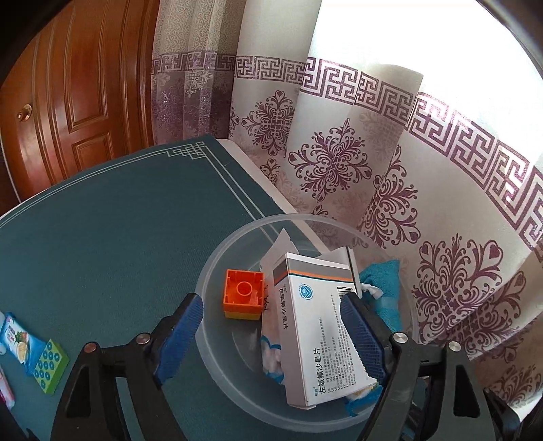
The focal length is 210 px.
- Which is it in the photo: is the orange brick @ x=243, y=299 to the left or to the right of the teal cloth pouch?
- left
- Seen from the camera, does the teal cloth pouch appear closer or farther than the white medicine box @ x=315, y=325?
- farther
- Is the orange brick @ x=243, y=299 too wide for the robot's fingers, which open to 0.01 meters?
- yes
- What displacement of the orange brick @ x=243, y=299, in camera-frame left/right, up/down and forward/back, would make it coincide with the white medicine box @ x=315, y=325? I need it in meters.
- right 0.050 meters, down 0.006 meters and back 0.040 meters
